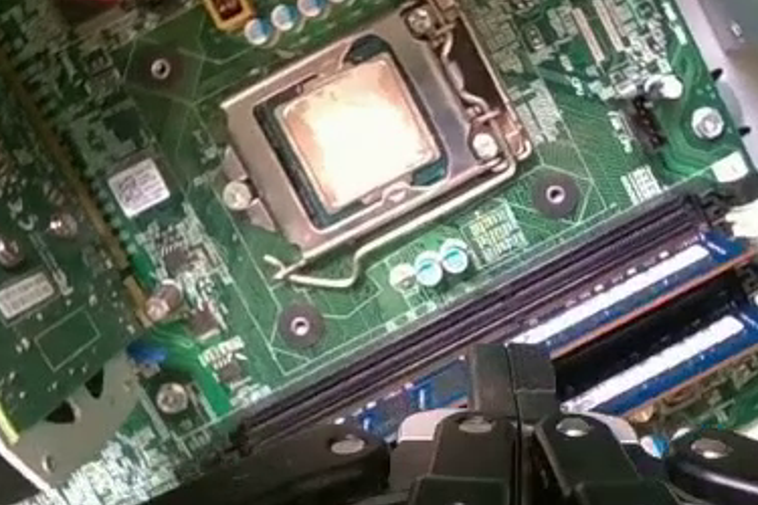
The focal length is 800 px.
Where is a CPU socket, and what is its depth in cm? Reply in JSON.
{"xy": [391, 128], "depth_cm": 20.1}
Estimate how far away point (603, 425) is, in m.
0.123
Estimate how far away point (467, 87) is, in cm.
20.4
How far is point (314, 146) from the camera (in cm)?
20.1
